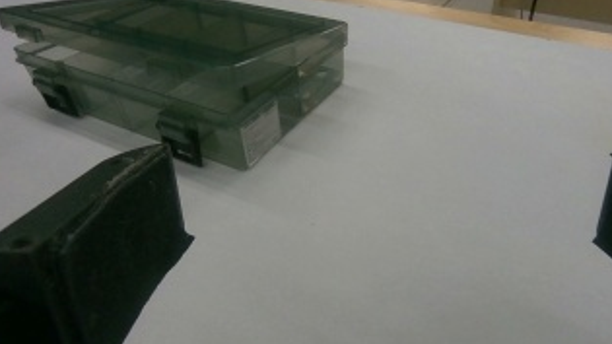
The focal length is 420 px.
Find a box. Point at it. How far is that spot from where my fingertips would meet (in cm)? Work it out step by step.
Where the fingertips would meet: pixel (392, 189), depth ≈ 11.2 cm
Box: pixel (201, 70), depth ≈ 26.0 cm
Ahead = object depth - fingertip depth = 26.0 - 11.2 = 14.8 cm
Right of the fingertips ≈ -10.6 cm
Down from the fingertips ≈ -6.4 cm
Total distance = √(ahead² + right² + down²) = √(14.8² + (-10.6)² + (-6.4)²) = 19.3 cm
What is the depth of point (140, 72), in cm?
27.4
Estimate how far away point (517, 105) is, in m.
0.311
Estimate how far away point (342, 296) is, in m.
0.187
